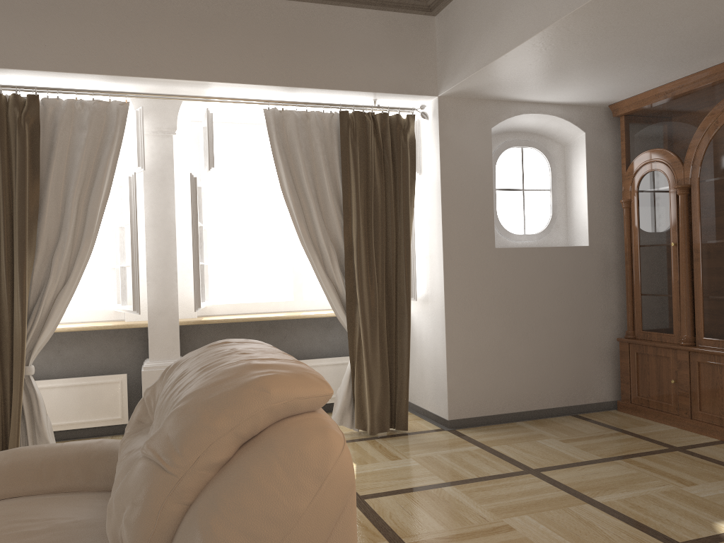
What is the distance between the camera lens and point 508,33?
347cm

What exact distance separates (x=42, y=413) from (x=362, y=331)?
1.98 meters

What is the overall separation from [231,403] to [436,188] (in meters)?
3.27

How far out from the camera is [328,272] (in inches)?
169

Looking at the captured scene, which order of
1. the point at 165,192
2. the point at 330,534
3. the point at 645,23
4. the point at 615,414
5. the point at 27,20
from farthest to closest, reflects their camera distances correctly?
the point at 615,414, the point at 165,192, the point at 27,20, the point at 645,23, the point at 330,534

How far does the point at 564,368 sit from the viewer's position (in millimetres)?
4642

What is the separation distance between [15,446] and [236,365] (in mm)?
2685

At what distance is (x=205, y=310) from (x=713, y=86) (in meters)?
3.80

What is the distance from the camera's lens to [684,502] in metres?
2.89

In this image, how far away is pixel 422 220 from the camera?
464cm

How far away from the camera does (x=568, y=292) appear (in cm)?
466

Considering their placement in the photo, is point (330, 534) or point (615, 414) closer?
point (330, 534)

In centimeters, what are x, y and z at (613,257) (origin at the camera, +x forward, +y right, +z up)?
(479, 192, 11)

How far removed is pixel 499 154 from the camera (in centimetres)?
474

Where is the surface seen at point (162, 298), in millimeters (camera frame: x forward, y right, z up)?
(4251, -1354, -185)

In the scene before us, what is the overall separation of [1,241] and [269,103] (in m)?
1.81

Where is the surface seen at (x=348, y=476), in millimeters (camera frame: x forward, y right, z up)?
(1310, -27, -428)

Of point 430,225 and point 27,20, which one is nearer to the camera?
point 27,20

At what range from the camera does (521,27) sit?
335 centimetres

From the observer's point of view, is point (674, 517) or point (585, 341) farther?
point (585, 341)

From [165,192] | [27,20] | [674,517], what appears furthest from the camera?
[165,192]

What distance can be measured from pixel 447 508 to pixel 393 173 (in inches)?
91.3

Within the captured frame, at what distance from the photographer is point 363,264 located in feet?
13.7
